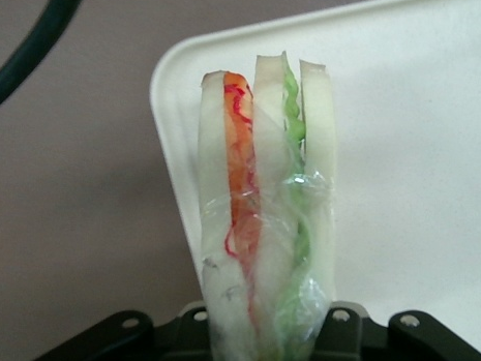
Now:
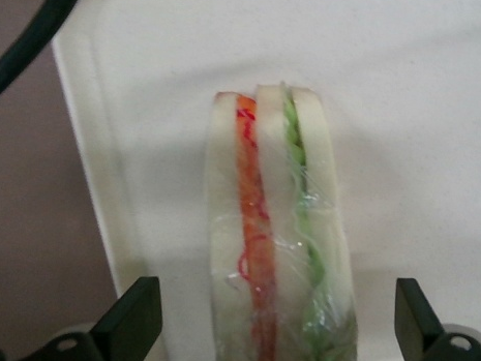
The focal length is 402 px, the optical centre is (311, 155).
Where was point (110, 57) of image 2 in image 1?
[192, 110]
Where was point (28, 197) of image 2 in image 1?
[123, 225]
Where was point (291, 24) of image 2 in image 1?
[336, 77]
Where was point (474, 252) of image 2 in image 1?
out of view
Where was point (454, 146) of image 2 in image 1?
[466, 163]
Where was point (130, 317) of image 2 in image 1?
on the gripper
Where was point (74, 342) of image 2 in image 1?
on the gripper
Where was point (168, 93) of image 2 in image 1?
hidden
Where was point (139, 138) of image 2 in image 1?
hidden
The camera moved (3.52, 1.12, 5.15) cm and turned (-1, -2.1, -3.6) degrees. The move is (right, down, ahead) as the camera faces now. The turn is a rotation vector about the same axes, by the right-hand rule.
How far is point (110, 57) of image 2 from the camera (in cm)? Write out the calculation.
Match in image 1: (192, 110)
Lens distortion: small
Corrected for the turn = (192, 110) rotated by (1, 2.1, 3.6) degrees = (211, 96)
Disparity in x = 211 − 110 = 101 px
Pixels from centre = 211 − 311 = -100 px
Depth = (focal length × move right − pixels from centre × move ahead) / disparity = (402 × 3.52 − (-100) × 5.15) / 101 = (1415.04 − (-515)) / 101 = 1930.04 / 101 = 19.1 cm
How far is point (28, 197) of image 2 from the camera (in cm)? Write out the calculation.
Match in image 1: (123, 225)
Lens distortion: small
Corrected for the turn = (123, 225) rotated by (1, 2.1, 3.6) degrees = (137, 205)
Disparity in x = 137 − 28 = 109 px
Pixels from centre = 137 − 311 = -174 px
Depth = (focal length × move right − pixels from centre × move ahead) / disparity = (402 × 3.52 − (-174) × 5.15) / 109 = (1415.04 − (-896.1)) / 109 = 2311.14 / 109 = 21.2 cm
